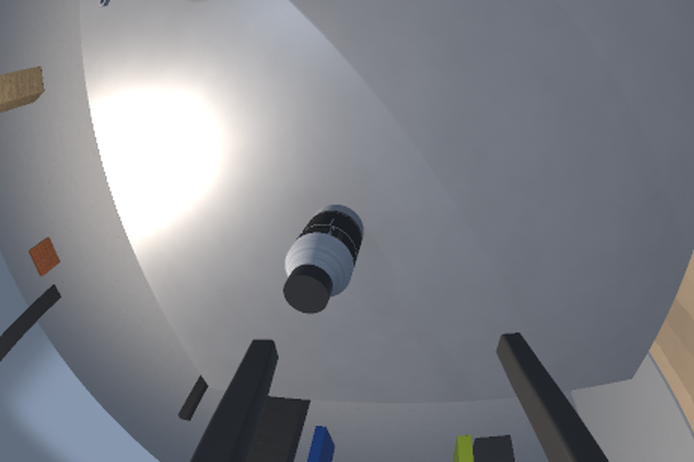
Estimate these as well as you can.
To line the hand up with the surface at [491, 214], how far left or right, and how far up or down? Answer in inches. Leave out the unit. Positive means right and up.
[+3.9, +0.3]
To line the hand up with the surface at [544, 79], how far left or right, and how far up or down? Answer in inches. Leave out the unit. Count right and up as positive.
[+5.1, +5.1]
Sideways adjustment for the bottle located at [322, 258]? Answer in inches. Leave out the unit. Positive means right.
-1.5
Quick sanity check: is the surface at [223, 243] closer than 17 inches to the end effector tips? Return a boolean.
true
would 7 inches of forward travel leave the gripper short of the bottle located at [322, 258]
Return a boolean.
false
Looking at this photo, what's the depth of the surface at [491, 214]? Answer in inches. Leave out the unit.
9.8
